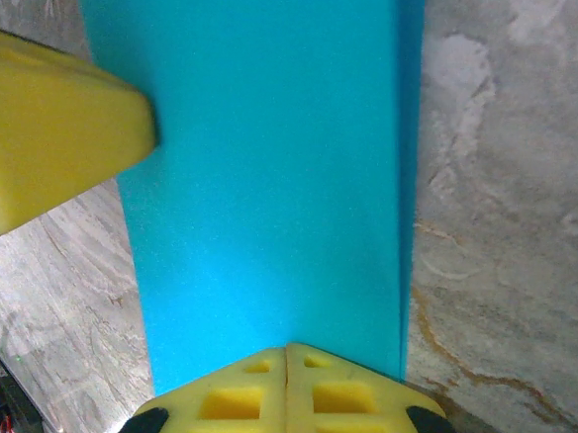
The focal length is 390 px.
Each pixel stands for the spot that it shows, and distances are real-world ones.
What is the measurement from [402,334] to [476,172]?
3.3 centimetres

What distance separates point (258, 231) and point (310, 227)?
0.050 feet

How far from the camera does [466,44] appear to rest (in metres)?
0.054

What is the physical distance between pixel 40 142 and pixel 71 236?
0.109 m

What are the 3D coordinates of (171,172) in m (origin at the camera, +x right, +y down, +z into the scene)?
(-0.032, -0.012, 0.104)

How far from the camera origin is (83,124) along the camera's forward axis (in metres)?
0.082

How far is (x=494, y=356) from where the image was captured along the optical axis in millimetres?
62

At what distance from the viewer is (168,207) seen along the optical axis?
11.0 centimetres

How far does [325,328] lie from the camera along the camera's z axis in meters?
0.082

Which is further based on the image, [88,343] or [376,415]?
[88,343]

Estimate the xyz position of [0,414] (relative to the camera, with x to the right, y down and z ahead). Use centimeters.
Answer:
(-28.6, 19.7, 37.5)

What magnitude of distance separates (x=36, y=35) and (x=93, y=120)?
0.093 meters

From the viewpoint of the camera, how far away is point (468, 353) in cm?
6.5

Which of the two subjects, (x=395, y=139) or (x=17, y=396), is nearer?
(x=395, y=139)

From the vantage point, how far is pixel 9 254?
257 mm

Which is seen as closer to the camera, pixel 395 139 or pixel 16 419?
pixel 395 139

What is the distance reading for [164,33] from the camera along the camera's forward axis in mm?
91
